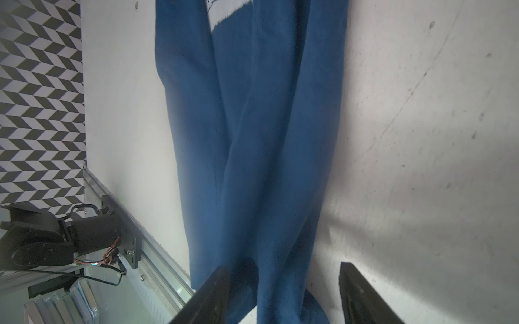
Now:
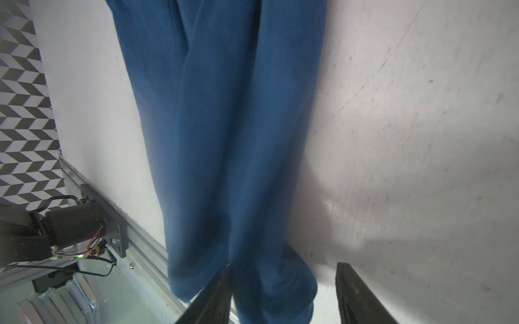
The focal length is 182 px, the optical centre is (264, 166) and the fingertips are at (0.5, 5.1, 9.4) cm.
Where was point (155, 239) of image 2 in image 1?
[170, 255]
